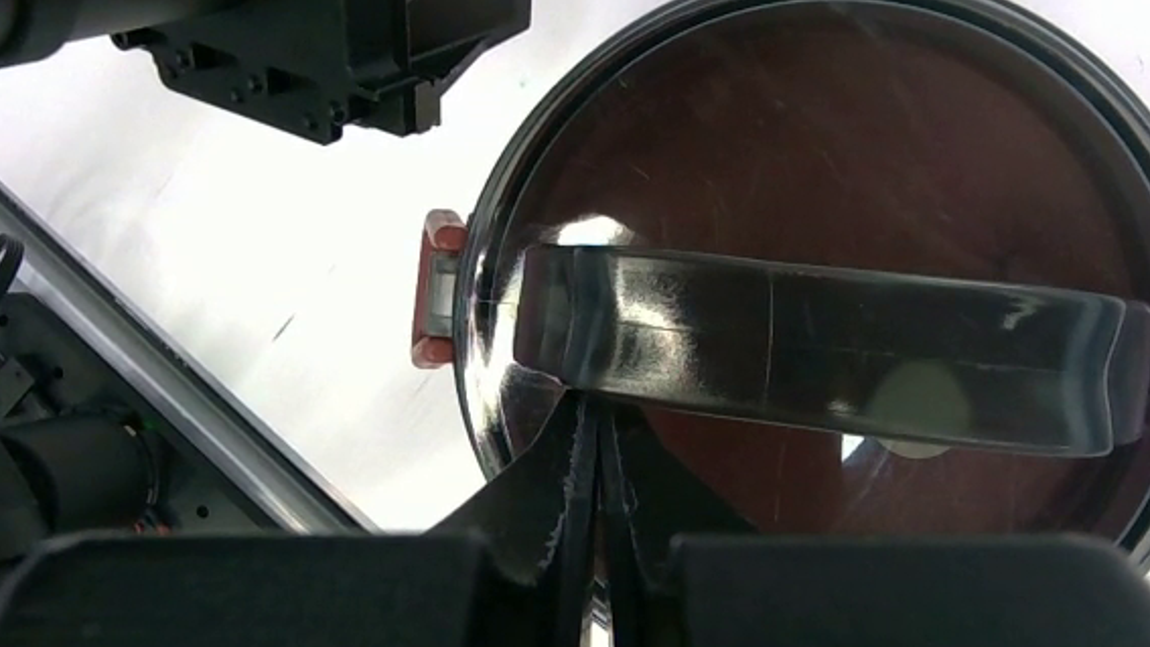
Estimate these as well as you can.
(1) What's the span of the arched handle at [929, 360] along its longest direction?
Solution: approximately 0.096 metres
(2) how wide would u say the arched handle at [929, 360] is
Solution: approximately 0.022 metres
